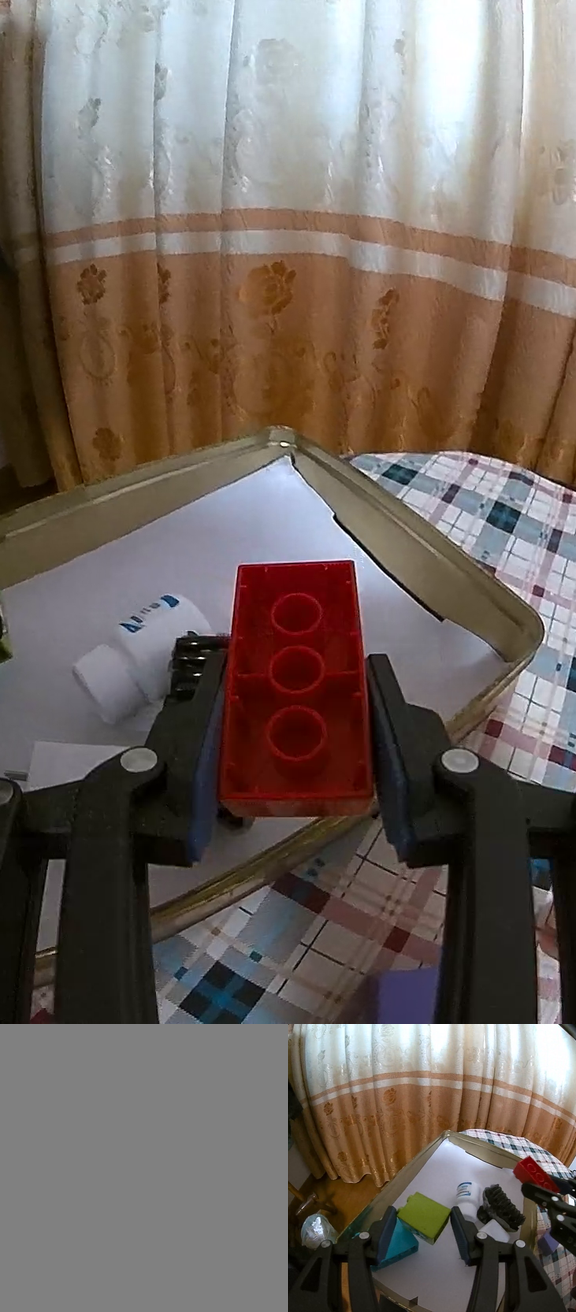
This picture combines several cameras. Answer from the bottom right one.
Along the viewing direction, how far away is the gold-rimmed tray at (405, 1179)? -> Depth: 196 millimetres.
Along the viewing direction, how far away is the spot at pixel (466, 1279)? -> Depth: 112 millimetres.
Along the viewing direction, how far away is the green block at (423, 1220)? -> Depth: 104 millimetres.
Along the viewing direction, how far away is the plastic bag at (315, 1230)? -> Depth: 443 millimetres.
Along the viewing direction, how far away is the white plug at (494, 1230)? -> Depth: 142 millimetres.
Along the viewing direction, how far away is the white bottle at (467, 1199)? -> Depth: 163 millimetres.
